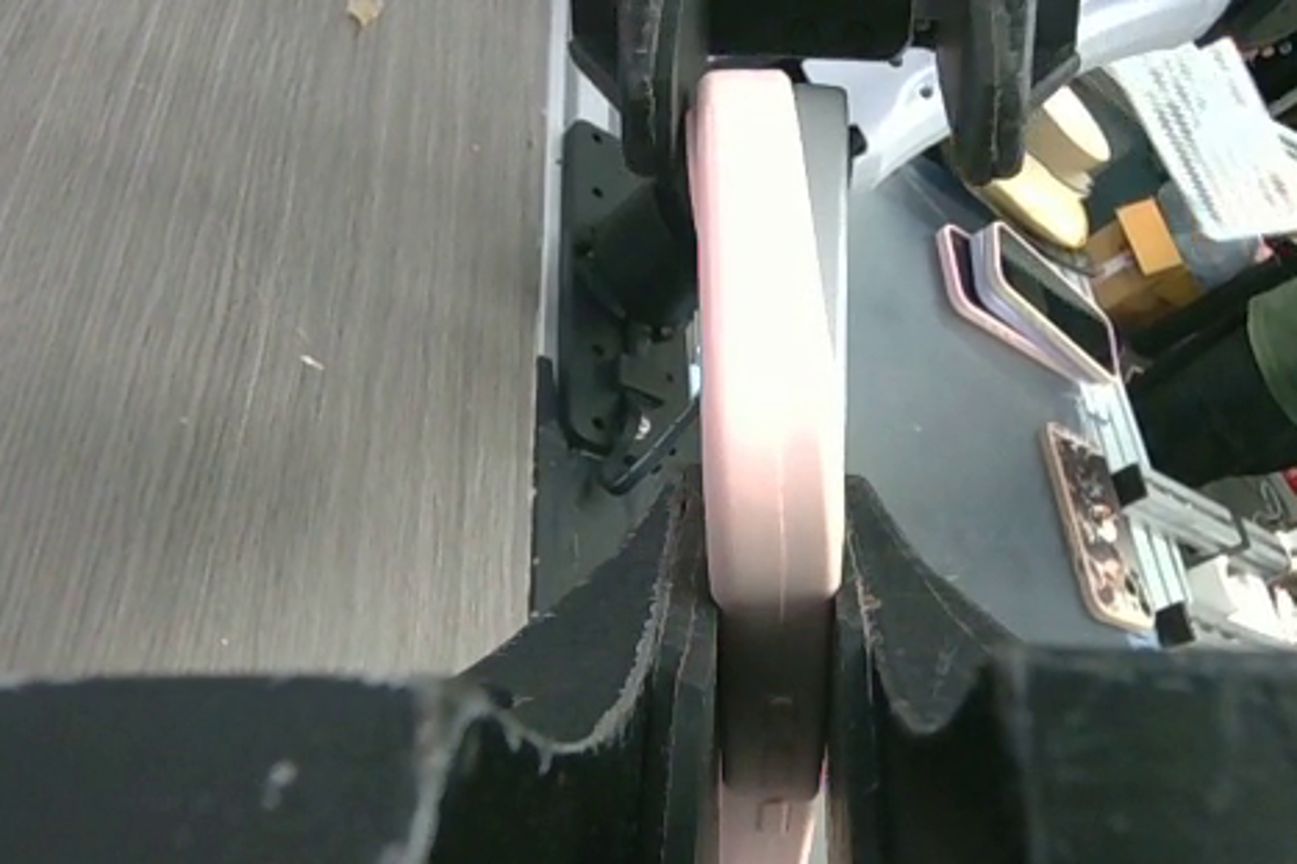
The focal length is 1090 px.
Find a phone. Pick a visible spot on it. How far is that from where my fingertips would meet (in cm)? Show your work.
Where the fingertips would meet: at (769, 484), depth ≈ 14.9 cm
Phone: at (1098, 532), depth ≈ 76.2 cm
Ahead = object depth − fingertip depth = 76.2 − 14.9 = 61.3 cm
Right of the fingertips ≈ 21.6 cm
Down from the fingertips ≈ 10.9 cm
Straight-line distance = √(ahead² + right² + down²) = √(61.3² + 21.6² + 10.9²) = 65.9 cm
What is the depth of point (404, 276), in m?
0.457
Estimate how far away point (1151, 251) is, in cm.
320.7
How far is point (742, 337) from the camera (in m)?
0.100
